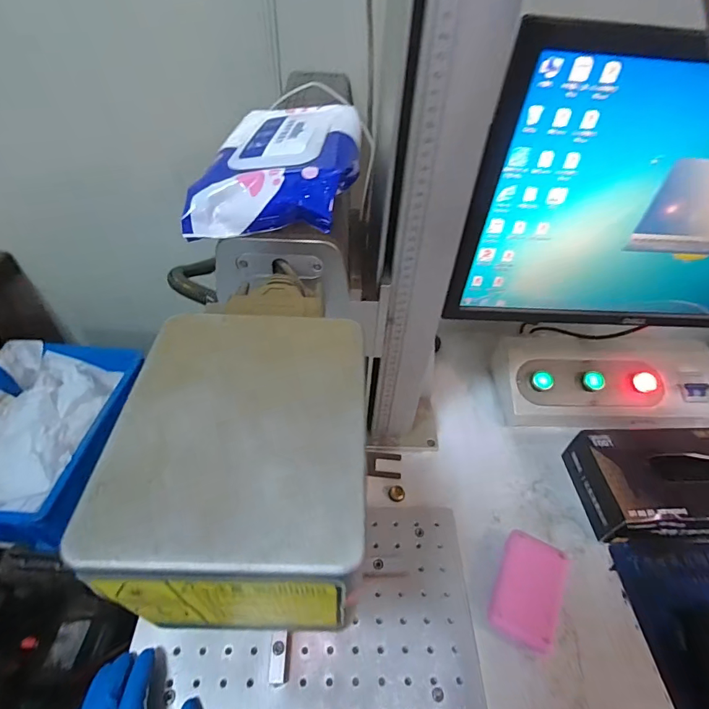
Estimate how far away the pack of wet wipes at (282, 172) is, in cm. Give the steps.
Edge pixels: (195, 181), (354, 181)
Physical size ≈ 11.2 cm
Size in the image = 354 - 195 = 159 px
Focal length ≈ 420 px
Depth = focal length * physical size / size in the image = 420 * 11.2 / 159 = 29.6 cm
